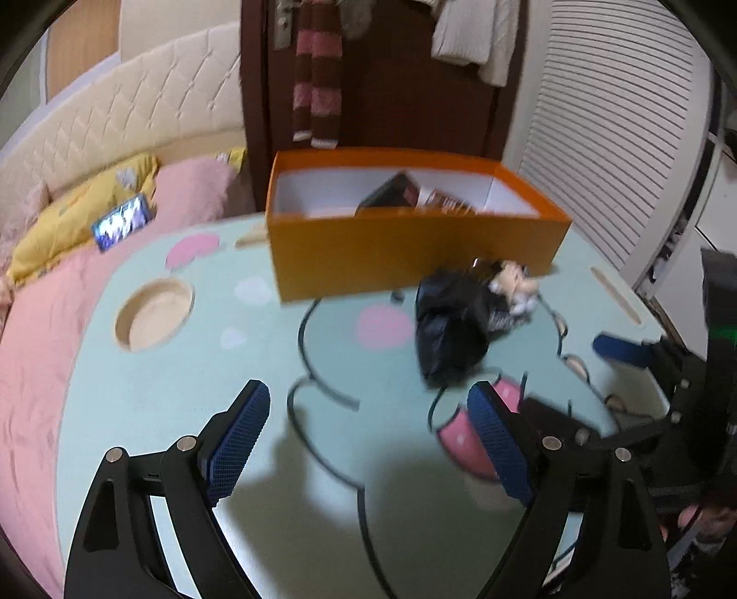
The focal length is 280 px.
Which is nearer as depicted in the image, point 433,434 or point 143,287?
point 433,434

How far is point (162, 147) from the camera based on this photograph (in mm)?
588

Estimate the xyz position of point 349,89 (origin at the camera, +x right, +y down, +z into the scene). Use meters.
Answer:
(-0.046, -0.588, 0.592)

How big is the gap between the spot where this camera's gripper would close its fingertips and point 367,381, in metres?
0.03

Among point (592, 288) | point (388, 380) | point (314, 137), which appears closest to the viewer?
point (388, 380)

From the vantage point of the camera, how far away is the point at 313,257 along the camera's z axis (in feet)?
0.54

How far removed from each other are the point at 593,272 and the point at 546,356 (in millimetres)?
184

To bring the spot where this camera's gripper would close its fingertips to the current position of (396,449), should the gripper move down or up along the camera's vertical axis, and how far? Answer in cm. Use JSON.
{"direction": "down", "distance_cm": 3.6}

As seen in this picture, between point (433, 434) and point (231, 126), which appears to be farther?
point (231, 126)

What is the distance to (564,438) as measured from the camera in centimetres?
10.1

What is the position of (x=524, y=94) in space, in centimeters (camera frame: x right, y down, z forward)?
(48.5, -65.5, 57.5)

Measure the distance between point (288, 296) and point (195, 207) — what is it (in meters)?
0.48

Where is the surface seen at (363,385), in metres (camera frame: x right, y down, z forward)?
(-0.002, 0.043, 0.153)

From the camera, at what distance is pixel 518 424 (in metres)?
0.08

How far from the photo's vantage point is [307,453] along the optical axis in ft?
0.41

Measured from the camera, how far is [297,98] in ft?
1.75

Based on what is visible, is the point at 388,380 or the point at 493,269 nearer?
the point at 388,380

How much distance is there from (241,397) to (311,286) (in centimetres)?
10.4

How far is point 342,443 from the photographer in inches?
5.11

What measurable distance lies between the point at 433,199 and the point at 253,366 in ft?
0.62

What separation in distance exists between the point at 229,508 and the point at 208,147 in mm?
882

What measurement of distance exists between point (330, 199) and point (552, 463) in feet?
0.90

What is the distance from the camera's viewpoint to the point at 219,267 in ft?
0.71

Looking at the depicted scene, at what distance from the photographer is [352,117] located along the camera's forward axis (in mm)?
658

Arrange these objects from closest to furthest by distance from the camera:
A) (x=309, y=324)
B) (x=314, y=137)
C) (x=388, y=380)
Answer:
(x=388, y=380) < (x=309, y=324) < (x=314, y=137)

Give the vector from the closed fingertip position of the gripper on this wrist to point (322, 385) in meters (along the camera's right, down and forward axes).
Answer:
(-0.024, 0.008, 0.021)

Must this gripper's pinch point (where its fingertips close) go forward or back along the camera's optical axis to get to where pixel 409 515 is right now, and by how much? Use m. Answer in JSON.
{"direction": "back", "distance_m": 0.025}
